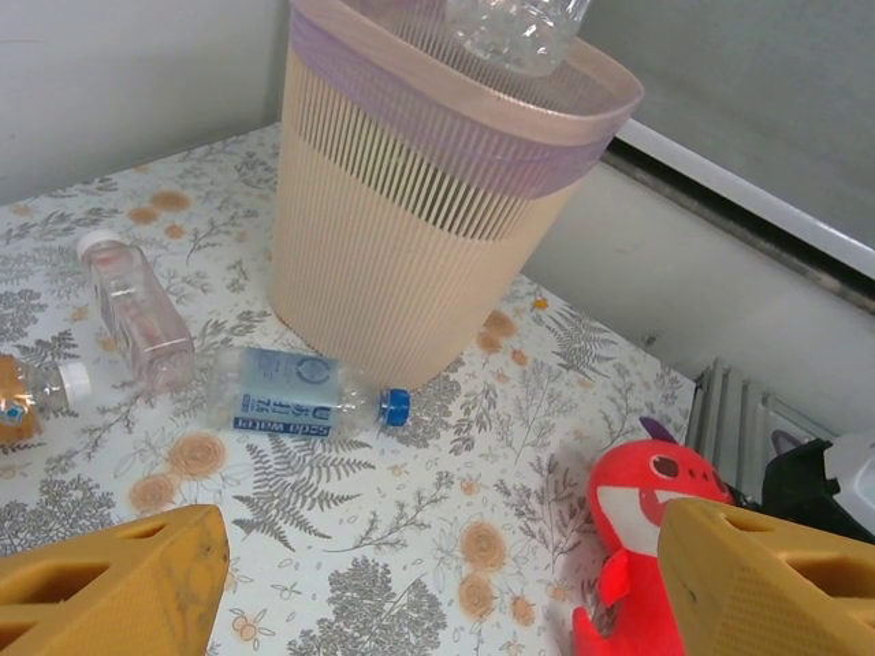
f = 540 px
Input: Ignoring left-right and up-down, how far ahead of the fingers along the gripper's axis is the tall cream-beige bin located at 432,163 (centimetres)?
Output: 27.4
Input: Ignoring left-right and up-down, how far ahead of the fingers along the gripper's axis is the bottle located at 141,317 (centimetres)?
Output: 29.6
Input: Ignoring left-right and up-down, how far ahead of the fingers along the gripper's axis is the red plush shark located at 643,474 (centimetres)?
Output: 27.5
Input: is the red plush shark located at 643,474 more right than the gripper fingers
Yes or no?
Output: Yes.
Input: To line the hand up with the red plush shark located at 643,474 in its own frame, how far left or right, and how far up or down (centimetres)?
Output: right by 16.7; down by 22.3
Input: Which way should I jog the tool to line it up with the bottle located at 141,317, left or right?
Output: left
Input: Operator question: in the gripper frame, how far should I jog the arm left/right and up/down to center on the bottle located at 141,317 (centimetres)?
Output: left by 22.4; down by 9.4
